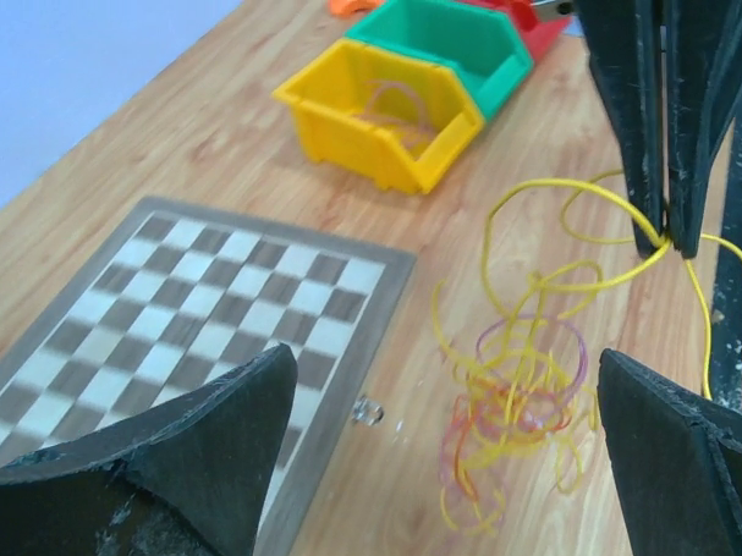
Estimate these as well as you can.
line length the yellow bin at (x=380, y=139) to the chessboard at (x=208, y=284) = 19.8 centimetres
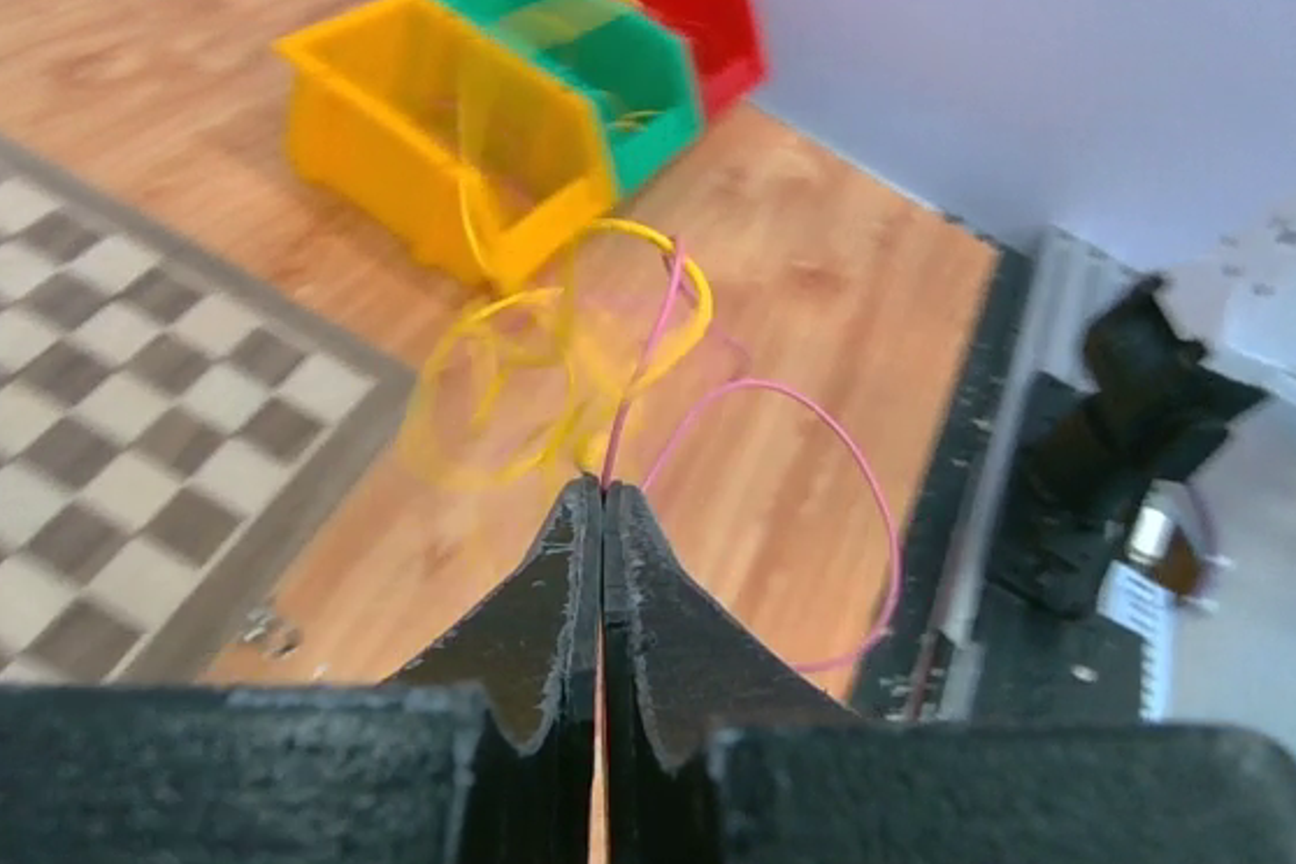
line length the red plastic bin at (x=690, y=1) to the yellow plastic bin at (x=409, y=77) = 25.6 centimetres
